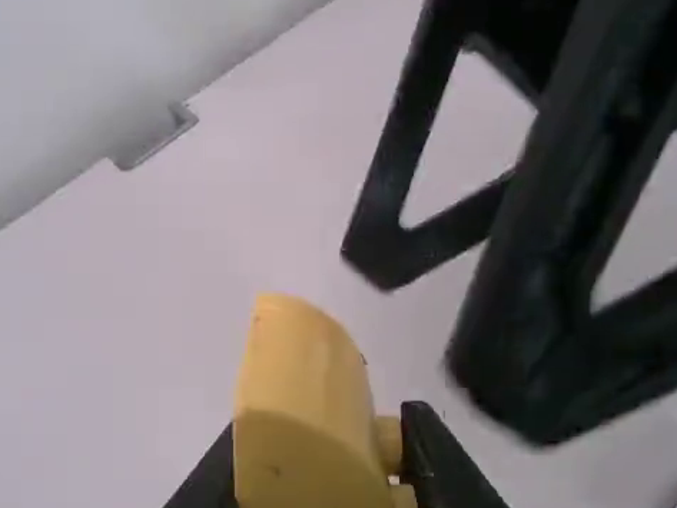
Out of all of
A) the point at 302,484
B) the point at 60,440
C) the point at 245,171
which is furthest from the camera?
the point at 245,171

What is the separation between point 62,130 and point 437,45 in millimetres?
351

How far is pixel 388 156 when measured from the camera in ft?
0.401

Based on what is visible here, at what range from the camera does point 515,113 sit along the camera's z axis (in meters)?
0.336

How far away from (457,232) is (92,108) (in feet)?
1.163

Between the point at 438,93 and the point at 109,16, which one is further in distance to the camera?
the point at 109,16

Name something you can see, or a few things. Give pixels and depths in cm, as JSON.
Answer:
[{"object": "small yellow block", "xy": [308, 434], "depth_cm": 6.0}]

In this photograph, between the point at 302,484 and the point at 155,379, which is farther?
the point at 155,379

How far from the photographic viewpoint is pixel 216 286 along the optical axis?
308mm

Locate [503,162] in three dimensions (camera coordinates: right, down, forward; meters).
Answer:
(0.093, -0.052, 0.316)

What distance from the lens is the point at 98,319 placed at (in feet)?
1.025

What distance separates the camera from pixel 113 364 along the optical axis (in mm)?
293

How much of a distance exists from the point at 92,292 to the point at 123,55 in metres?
0.179

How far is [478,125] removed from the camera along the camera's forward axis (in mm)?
337

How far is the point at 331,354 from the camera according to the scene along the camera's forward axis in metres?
0.075

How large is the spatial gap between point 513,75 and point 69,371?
10.56 inches

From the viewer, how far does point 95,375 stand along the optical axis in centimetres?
29.1

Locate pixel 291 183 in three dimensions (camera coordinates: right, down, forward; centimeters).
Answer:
(-2.9, -4.3, 34.1)
